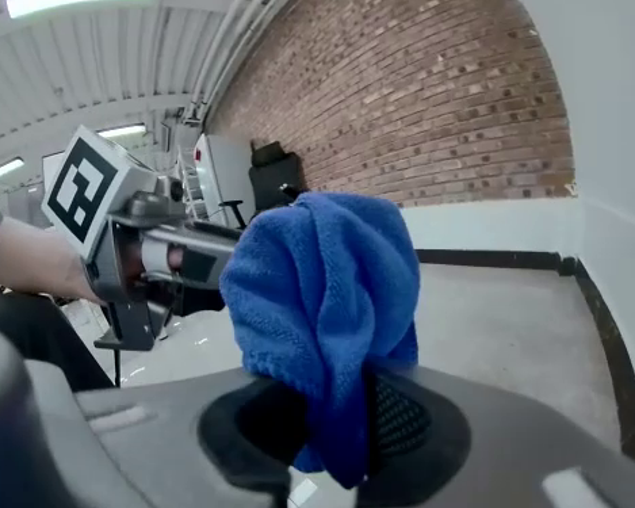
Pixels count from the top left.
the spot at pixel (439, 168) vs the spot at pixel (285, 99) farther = the spot at pixel (285, 99)
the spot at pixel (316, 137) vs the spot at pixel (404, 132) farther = the spot at pixel (316, 137)
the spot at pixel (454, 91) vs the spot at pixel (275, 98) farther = the spot at pixel (275, 98)
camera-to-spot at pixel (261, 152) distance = 5.9 ft
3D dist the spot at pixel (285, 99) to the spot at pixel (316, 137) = 1.9 ft
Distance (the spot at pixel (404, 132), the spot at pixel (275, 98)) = 4.7 ft
